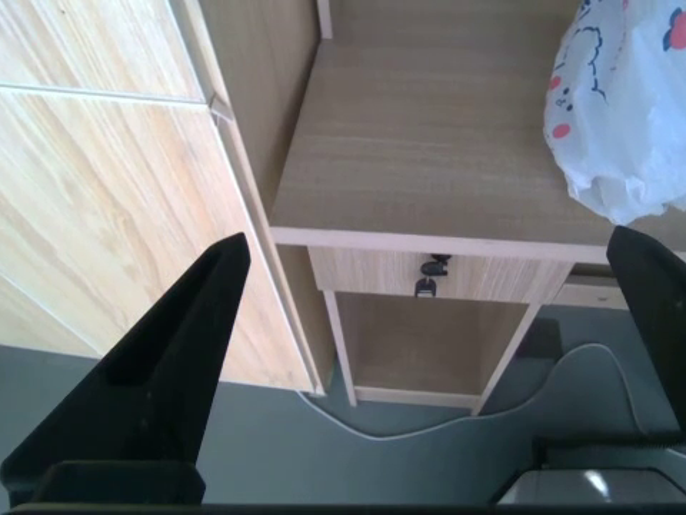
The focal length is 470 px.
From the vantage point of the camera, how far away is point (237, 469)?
1026mm

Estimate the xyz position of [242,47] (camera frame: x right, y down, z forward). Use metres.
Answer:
(-0.092, -0.192, 0.446)

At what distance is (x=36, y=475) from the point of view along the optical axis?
0.233 ft

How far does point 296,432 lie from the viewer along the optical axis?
3.470 ft

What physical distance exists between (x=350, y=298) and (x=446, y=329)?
0.327m

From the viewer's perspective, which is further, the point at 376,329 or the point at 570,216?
the point at 376,329

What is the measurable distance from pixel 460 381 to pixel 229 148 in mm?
719

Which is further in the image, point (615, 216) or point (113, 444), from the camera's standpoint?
point (615, 216)

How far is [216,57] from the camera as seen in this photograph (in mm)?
396

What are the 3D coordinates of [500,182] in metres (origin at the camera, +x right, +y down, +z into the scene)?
(0.166, -0.079, 0.492)

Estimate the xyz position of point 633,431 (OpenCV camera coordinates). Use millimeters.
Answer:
(644, 386, 995)

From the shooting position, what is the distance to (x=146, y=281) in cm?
71.0

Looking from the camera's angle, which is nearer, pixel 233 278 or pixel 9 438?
pixel 233 278

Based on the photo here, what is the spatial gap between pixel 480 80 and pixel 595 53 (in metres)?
0.185

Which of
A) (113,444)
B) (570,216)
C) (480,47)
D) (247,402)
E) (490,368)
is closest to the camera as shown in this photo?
(113,444)

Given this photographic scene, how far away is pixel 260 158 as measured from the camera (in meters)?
0.523

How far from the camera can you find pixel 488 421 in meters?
1.033

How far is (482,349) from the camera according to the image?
3.124 ft

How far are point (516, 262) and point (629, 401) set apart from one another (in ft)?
2.558

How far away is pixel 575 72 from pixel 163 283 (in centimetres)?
58.9

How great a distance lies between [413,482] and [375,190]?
73.2 cm

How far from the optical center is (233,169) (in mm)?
480

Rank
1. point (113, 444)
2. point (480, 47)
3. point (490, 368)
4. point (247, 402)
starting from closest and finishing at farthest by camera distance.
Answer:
point (113, 444)
point (480, 47)
point (490, 368)
point (247, 402)
